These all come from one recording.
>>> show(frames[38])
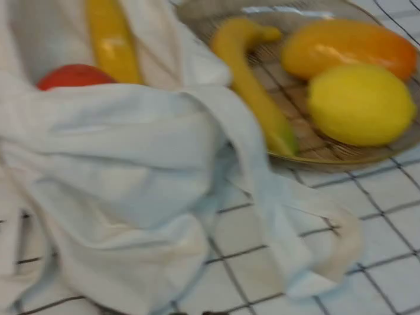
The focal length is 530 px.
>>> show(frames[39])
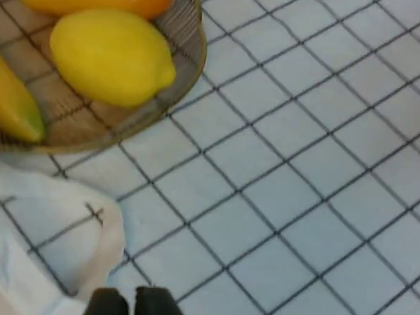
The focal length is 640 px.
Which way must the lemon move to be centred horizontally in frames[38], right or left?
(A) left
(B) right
(A) left
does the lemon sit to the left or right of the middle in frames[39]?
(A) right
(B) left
(B) left
